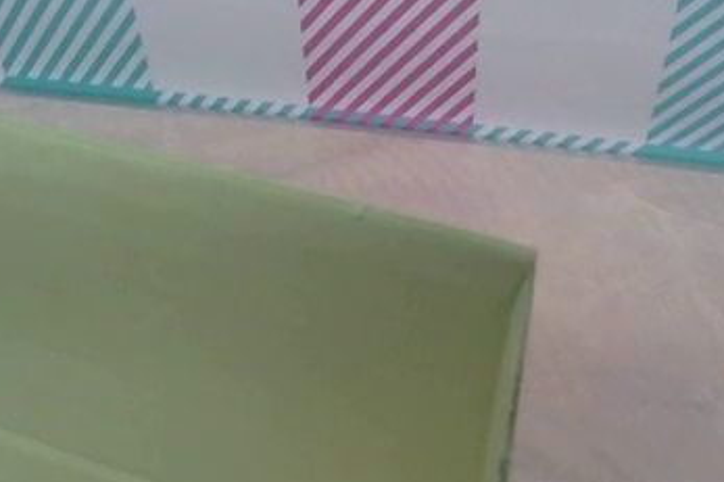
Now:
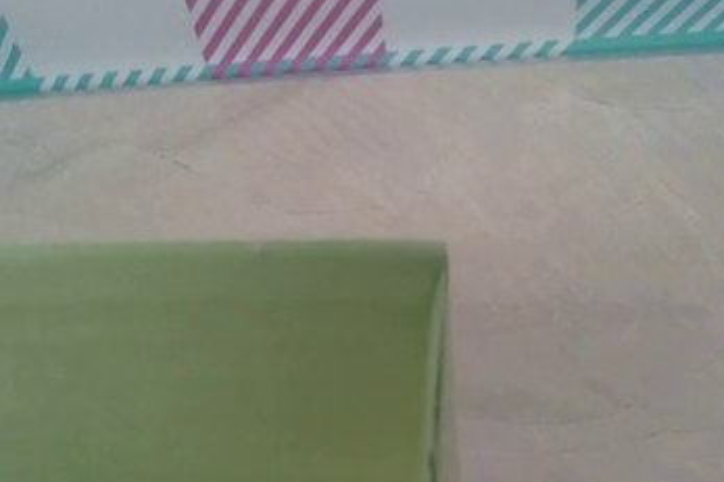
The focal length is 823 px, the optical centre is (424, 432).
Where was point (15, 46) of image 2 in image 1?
[144, 61]
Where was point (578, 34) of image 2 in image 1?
[649, 139]
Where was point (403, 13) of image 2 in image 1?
[495, 93]
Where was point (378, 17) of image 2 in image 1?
[472, 93]
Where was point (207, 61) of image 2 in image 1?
[311, 103]
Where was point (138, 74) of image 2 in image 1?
[246, 103]
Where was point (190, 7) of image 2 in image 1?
[306, 54]
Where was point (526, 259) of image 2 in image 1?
[563, 333]
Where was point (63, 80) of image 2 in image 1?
[179, 97]
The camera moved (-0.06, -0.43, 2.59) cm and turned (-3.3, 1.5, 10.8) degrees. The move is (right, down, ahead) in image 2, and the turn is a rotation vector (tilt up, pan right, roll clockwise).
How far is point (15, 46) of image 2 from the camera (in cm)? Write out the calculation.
Match in image 1: (144, 61)
Lens distortion: small
With the camera's turn undone = (144, 61) rotated by (3.3, -1.5, -10.8) degrees = (40, 62)
Parallax in x = 40 − 15 = 25 px
Pixels from centre = 40 − 424 = -384 px
Depth = (focal length × move right − pixels from centre × move ahead) ÷ parallax = (823 × (-0.06) − (-384) × 2.59) ÷ 25 = (-49.38 − (-994.56)) ÷ 25 = 945.18 ÷ 25 = 37.8 cm
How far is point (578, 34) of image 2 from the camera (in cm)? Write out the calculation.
Match in image 1: (649, 139)
Lens distortion: small
With the camera's turn undone = (649, 139) rotated by (3.3, -1.5, -10.8) degrees = (567, 51)
Parallax in y = 51 − 34 = 17 px
Pixels from centre = 51 − 432 = -381 px
Depth = (focal length × move down − pixels from centre × move ahead) ÷ parallax = (823 × (-0.43) − (-381) × 2.59) ÷ 17 = (-353.89 − (-986.79)) ÷ 17 = 632.9 ÷ 17 = 37.2 cm
